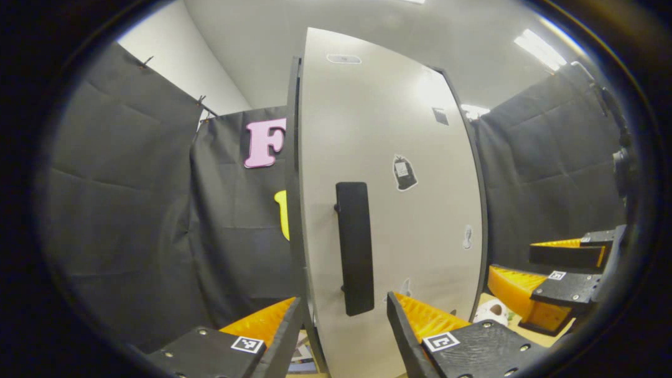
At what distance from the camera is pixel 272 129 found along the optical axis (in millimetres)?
1081

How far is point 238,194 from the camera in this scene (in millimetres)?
935

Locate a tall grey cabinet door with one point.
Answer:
(389, 214)

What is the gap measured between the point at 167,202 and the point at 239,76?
2299mm

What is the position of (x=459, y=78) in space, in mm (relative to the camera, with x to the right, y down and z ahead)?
(1605, -1658, 1843)

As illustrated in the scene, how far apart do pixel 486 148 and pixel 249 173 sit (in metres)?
1.63

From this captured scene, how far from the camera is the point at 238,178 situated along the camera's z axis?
0.97 metres

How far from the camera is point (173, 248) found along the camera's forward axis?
2.179ft

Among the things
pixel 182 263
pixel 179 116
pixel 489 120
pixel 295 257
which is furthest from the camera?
pixel 489 120

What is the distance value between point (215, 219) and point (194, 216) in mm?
137

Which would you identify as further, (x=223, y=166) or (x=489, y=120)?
(x=489, y=120)

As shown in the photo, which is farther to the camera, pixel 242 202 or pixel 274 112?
pixel 274 112

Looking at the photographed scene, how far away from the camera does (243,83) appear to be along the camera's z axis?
2.21 meters

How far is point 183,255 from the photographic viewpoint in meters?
0.71

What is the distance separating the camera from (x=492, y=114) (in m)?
1.15

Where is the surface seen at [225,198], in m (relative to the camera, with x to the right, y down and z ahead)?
(-0.569, 0.050, 0.913)

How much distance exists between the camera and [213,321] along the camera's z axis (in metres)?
0.67

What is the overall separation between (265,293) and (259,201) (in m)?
0.52
